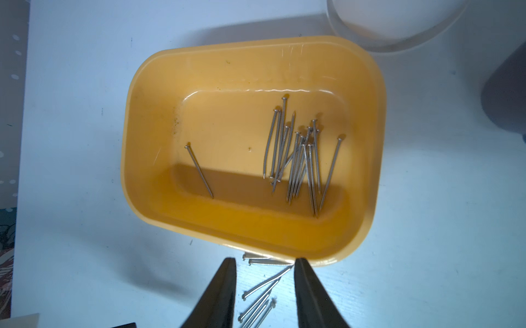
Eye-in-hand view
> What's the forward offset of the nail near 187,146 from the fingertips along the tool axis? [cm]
I'd say 16.3 cm.
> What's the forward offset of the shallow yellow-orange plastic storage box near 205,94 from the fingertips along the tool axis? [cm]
I'd say 18.6 cm.
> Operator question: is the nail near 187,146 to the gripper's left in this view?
yes
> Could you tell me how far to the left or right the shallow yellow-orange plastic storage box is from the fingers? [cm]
Should be 7.7 cm to the left.
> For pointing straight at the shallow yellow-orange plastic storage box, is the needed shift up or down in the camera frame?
Move the hand up.
